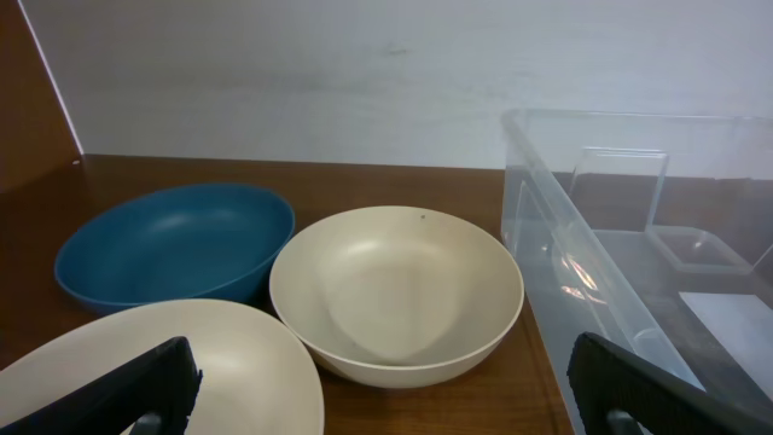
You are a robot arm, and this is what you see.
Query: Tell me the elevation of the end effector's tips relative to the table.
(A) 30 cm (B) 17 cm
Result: B
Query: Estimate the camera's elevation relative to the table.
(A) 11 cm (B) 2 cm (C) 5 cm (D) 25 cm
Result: D
